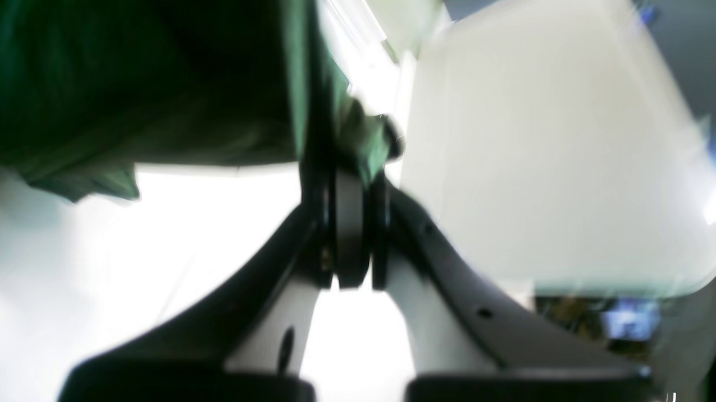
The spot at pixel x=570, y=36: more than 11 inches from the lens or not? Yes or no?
Yes.
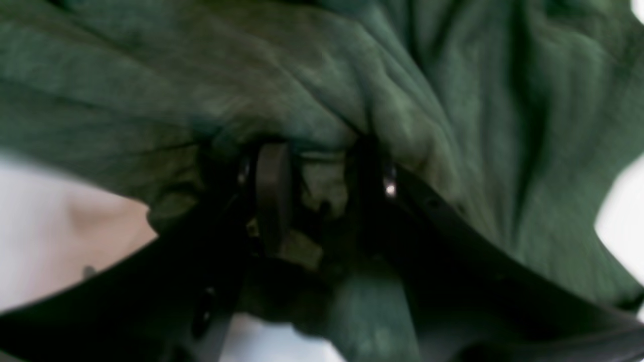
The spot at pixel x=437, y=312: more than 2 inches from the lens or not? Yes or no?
Yes.
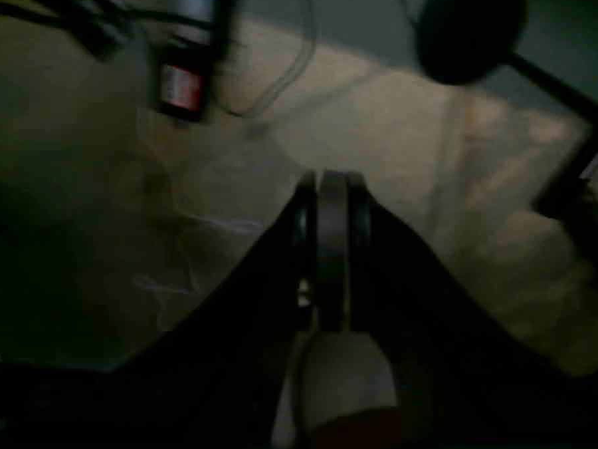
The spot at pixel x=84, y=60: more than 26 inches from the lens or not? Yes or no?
No.
